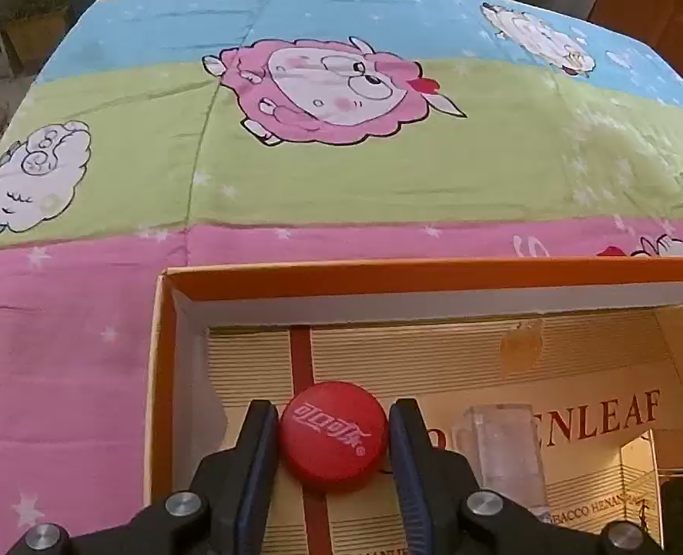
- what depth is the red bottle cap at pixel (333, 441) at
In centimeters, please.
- Maybe 11.6 centimeters.
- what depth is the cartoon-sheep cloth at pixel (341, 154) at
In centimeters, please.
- Maybe 20.1 centimeters.
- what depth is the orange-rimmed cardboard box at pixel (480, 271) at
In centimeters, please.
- Maybe 13.4 centimeters.
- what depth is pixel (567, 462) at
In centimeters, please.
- Maybe 13.0 centimeters.
